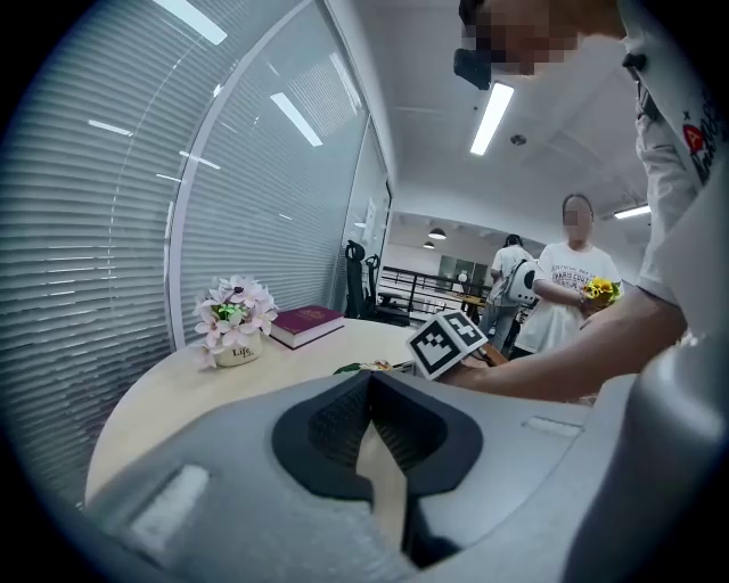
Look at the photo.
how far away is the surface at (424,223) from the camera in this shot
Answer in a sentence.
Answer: Looking through the camera, the surface at (424,223) is about 4.19 meters away.
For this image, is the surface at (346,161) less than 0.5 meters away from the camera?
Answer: No
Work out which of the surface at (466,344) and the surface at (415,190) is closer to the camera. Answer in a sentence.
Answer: In the depth comparison of the surface at (466,344) and the surface at (415,190), the closer one is the surface at (466,344).
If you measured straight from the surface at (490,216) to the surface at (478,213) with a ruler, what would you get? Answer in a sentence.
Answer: The vector from the surface at (490,216) to the surface at (478,213) has a length of 0.24 meters.
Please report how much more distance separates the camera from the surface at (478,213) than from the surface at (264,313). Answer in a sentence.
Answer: Depth-wise, the surface at (478,213) exceeds the surface at (264,313) by 2.46 meters.
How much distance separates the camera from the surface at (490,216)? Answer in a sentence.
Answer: The surface at (490,216) lies at roughly 2.75 meters from the camera.
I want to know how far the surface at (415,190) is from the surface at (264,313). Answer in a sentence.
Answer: Taking depth into account, the surface at (415,190) and the surface at (264,313) are 3.59 meters apart.
